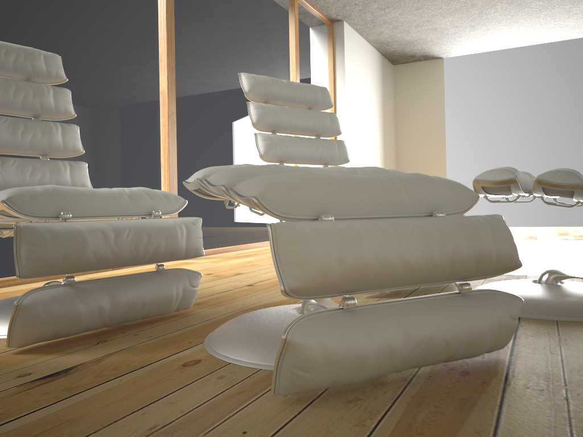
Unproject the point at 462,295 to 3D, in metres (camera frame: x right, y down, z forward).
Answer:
(0.34, 0.19, 1.01)

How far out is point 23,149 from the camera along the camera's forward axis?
1796 mm

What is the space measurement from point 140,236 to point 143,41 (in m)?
2.08

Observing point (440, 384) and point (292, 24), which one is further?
point (292, 24)

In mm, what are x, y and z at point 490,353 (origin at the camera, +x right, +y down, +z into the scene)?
(432, 325, 1095)

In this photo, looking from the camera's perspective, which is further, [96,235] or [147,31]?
[147,31]

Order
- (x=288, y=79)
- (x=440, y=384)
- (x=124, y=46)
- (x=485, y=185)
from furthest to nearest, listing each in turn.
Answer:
(x=288, y=79)
(x=124, y=46)
(x=485, y=185)
(x=440, y=384)

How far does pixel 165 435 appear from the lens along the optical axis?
728mm

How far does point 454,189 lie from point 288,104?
1534 mm

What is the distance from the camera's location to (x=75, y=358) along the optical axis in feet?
3.66

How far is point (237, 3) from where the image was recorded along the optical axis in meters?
4.02

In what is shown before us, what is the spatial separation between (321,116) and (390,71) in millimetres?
5354

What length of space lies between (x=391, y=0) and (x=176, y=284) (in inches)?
182

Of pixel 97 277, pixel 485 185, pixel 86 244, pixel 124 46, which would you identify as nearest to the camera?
pixel 86 244

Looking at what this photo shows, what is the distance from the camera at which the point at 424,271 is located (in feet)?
3.02

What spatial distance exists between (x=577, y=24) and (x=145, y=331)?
6.52 metres

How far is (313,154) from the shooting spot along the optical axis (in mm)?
2424

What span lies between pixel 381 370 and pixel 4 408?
64 centimetres

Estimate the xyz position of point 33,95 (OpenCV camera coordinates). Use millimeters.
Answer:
(-948, -397, 1853)

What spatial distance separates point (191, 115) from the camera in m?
3.46

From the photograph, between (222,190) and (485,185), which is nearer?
(222,190)

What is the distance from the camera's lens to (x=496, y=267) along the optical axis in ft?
3.33

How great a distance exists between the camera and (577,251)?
10.8 ft
